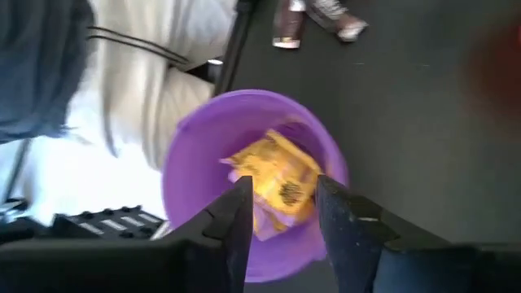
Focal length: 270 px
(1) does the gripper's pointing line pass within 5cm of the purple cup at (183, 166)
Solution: No.
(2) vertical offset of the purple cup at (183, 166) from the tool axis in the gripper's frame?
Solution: 4.3cm down.
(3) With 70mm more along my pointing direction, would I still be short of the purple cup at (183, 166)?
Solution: Yes.
